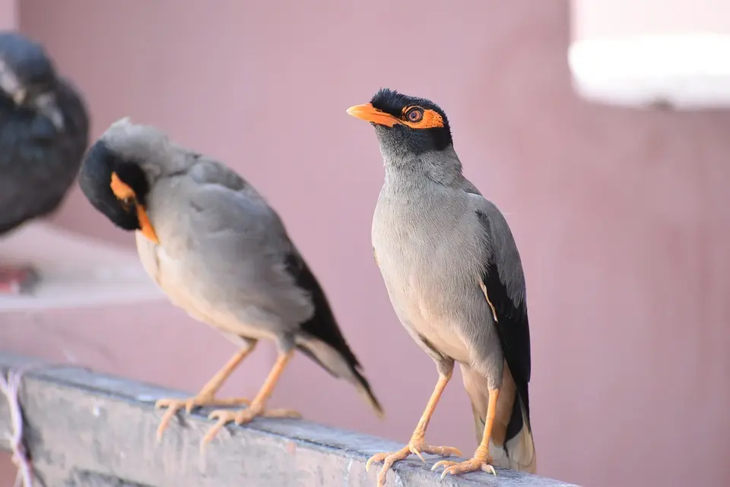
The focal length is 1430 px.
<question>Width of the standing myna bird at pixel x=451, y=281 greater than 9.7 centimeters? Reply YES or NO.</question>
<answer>NO</answer>
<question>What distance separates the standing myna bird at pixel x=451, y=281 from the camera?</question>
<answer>Estimated at 69.1 centimeters.</answer>
